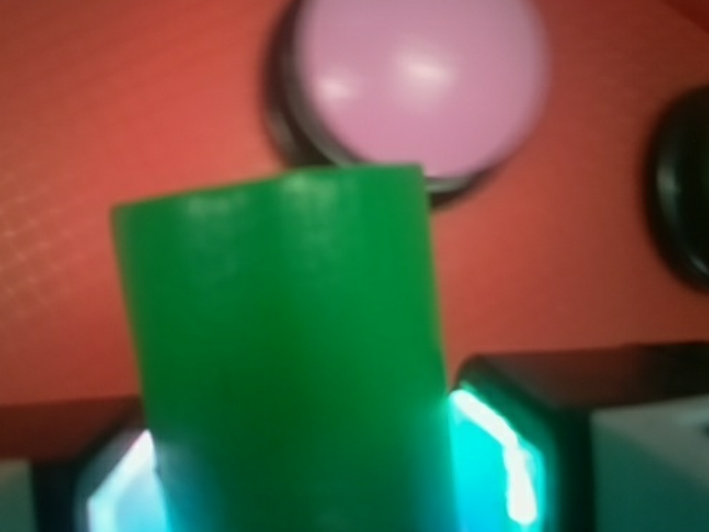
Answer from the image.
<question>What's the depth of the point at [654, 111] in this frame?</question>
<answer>Approx. 18.6 centimeters</answer>
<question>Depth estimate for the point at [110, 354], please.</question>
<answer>Approx. 14.3 centimeters</answer>
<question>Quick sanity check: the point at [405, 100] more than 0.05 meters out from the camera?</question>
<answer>Yes</answer>
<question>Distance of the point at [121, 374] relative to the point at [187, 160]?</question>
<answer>Approx. 7.2 centimeters</answer>
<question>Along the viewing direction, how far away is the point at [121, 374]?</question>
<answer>Approx. 14.3 centimeters</answer>
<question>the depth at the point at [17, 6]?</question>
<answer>Approx. 13.0 centimeters</answer>
